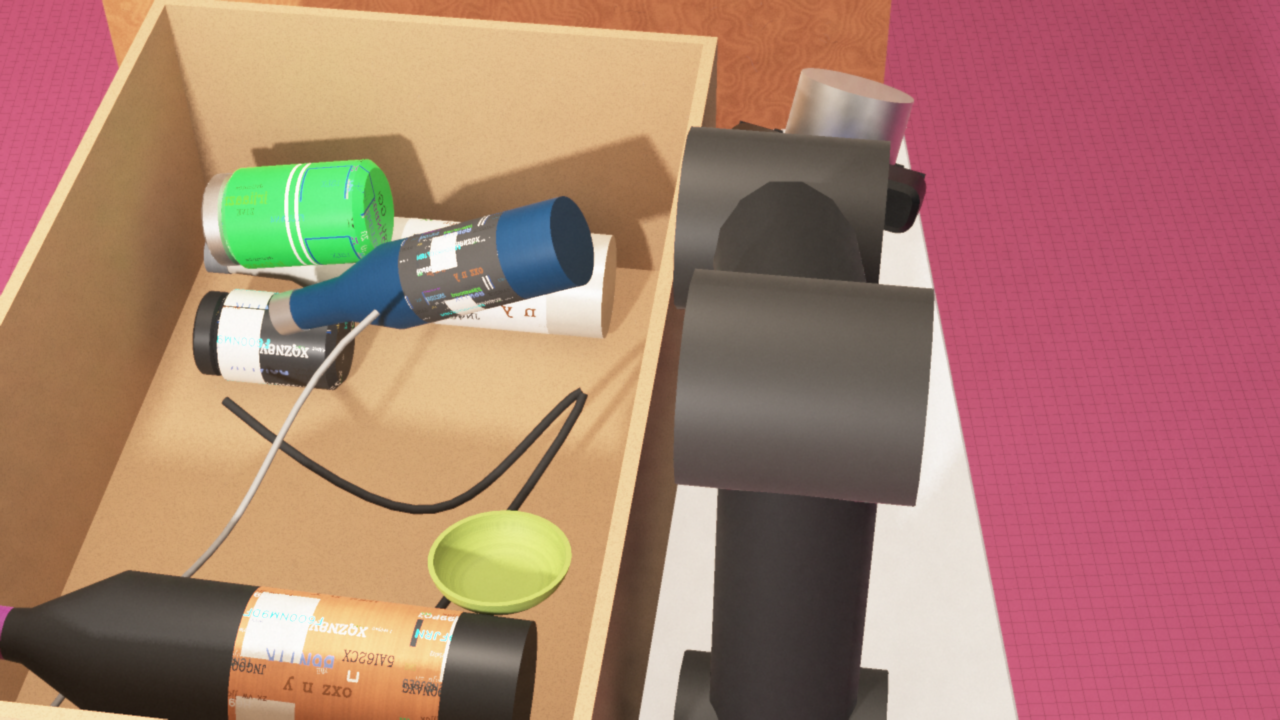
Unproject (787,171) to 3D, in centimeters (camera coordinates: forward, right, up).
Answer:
(110.6, 8.1, 10.4)

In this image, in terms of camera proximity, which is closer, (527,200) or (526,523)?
(526,523)

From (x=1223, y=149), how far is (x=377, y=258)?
1565mm

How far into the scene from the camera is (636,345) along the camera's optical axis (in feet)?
4.86

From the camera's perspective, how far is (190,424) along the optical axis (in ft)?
4.70

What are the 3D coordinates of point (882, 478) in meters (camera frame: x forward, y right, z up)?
(0.923, 0.111, -0.054)

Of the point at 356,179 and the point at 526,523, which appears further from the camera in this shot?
the point at 356,179

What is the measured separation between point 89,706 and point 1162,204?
1.74m

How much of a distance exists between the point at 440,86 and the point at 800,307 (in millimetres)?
580

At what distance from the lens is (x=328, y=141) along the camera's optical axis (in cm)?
149.0

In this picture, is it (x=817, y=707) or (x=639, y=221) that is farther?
(x=639, y=221)

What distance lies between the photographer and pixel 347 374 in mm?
1453

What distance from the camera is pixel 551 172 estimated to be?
1481 mm

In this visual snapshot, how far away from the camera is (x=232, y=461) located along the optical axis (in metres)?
1.41

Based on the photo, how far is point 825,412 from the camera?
91.2 cm

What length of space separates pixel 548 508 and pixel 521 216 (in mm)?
209

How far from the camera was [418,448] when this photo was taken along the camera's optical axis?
141.3 cm
